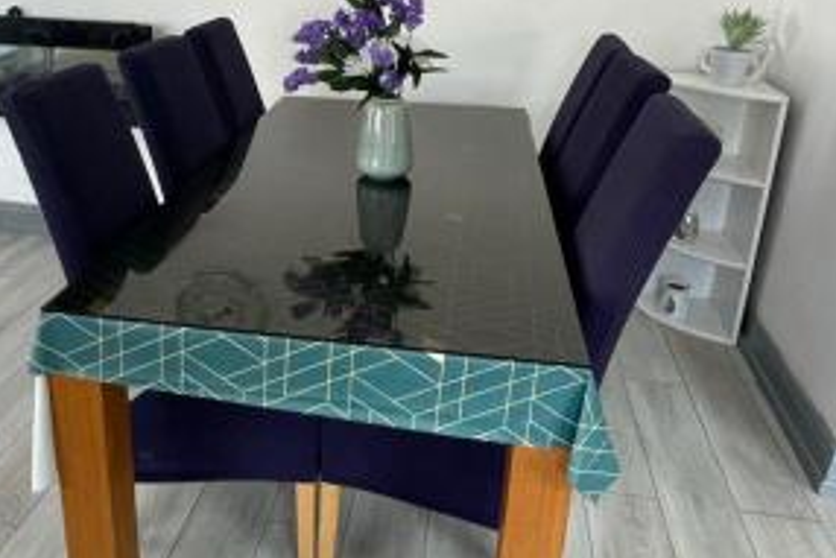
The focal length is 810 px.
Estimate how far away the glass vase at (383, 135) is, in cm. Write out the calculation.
Opposite edges: (383, 99), (383, 183)
True size ≈ 18.2 cm
Apparent size = 183 − 99 = 84 px
Distance = focal length × true size ÷ apparent size = 810 × 18.2 ÷ 84 = 175.5 cm
